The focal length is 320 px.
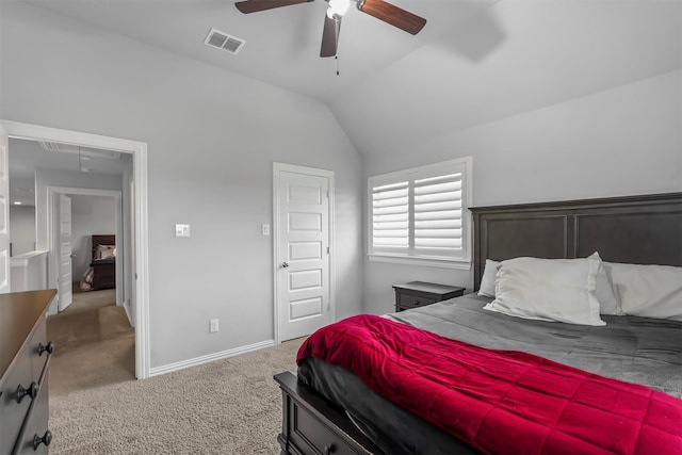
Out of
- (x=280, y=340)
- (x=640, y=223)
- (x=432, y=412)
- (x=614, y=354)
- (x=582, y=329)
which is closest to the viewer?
(x=432, y=412)

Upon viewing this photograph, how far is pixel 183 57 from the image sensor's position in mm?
2994

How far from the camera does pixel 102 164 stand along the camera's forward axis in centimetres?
504

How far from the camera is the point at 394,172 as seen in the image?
13.2 ft

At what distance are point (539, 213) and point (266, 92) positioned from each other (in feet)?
9.67

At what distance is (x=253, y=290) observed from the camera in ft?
11.4

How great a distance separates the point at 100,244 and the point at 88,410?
7.64 metres

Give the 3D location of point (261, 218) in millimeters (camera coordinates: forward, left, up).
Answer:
(3525, 866, 93)

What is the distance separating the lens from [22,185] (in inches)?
255

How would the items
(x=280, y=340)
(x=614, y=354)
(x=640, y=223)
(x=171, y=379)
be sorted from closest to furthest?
(x=614, y=354) < (x=640, y=223) < (x=171, y=379) < (x=280, y=340)

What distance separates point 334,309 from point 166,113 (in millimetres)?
2854

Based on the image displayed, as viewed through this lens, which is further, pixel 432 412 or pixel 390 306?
pixel 390 306

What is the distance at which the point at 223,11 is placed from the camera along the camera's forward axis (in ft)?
7.79

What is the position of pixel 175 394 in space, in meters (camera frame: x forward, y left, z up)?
(2.53, 1.29, -1.31)

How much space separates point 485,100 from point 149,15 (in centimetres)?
285

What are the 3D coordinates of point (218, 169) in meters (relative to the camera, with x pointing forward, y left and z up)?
(3.24, 1.22, 0.58)

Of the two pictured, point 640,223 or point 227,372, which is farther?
point 227,372

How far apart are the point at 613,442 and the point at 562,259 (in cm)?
187

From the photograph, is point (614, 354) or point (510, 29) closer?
point (614, 354)

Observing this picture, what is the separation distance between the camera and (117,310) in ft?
17.4

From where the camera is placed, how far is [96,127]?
2613 millimetres

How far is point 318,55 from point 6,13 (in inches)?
88.4

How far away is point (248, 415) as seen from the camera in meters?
2.24
